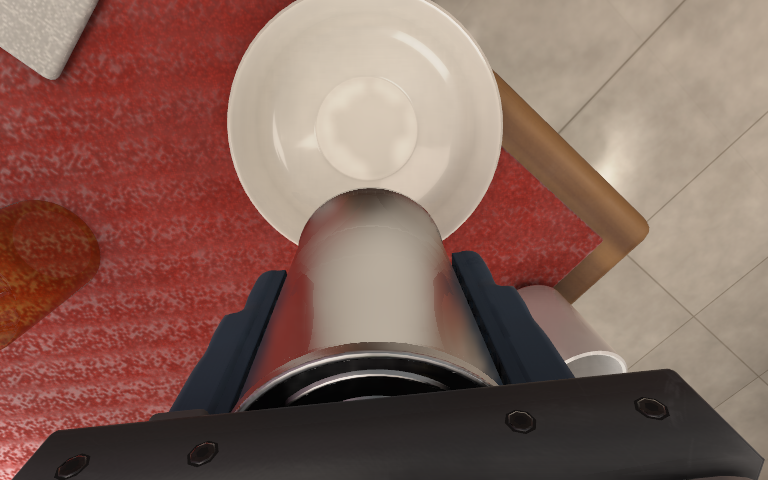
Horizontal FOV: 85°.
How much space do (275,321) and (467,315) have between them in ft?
0.154

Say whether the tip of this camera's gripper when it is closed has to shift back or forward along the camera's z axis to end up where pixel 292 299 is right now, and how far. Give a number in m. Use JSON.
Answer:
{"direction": "back", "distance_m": 0.058}

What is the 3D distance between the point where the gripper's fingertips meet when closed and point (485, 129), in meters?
0.183

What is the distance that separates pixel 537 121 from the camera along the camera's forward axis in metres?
0.350

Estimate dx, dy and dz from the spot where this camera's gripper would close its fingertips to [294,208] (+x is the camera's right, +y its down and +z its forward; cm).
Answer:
(-6.5, -4.1, 16.6)

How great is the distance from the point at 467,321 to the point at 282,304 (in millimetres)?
47

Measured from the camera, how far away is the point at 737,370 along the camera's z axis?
4.622 ft

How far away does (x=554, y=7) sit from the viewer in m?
0.977

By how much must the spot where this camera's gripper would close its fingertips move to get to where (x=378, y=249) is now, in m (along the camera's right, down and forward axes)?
(0.003, -0.014, -0.047)

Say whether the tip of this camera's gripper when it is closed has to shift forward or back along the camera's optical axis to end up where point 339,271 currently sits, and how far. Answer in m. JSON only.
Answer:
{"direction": "back", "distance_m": 0.058}

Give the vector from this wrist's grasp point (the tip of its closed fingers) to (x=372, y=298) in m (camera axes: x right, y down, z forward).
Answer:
(0.002, -0.004, -0.072)

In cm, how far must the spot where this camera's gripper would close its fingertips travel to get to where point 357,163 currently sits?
19.7

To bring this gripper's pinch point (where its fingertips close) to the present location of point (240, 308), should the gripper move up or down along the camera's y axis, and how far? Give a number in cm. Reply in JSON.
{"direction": "down", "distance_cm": 4.8}

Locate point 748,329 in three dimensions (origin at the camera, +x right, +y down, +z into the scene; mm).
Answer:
(1162, 285, 1346)

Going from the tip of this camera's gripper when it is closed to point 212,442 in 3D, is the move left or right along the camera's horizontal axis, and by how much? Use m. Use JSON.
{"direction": "left", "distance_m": 0.023}

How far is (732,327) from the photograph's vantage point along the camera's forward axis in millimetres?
1341

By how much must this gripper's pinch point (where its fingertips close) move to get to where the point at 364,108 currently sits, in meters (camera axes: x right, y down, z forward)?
(-0.010, -0.118, 0.163)

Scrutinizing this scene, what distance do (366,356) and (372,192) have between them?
0.104m

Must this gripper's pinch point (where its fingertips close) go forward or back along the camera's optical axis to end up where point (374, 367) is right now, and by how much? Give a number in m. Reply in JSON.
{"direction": "back", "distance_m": 0.084}

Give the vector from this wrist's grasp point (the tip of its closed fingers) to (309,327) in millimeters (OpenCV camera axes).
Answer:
(-10, 1, -77)
